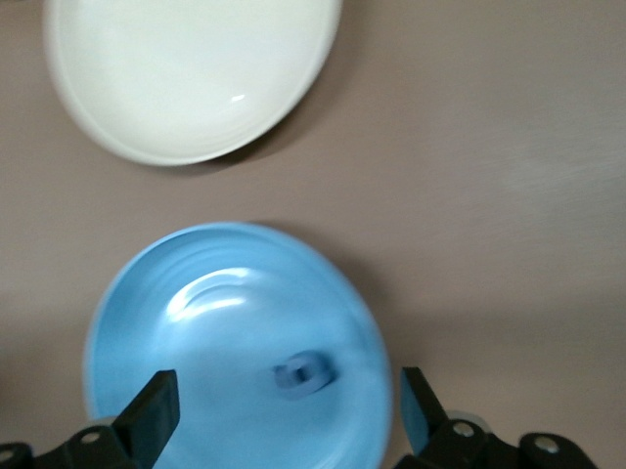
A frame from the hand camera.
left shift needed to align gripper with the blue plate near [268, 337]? yep
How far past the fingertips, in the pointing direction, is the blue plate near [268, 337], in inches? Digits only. 3.3
